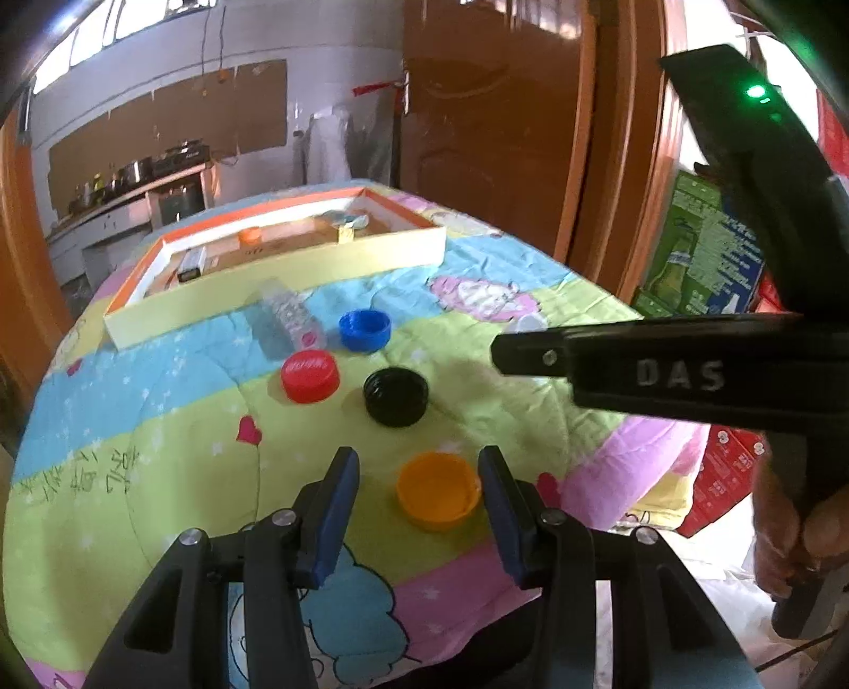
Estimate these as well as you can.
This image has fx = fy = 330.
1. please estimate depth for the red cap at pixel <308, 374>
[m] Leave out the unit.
0.152
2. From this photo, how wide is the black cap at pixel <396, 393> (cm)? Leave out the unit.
2.9
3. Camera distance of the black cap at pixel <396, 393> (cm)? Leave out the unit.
14.7
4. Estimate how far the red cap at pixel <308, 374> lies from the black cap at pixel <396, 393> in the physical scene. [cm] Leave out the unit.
4.5
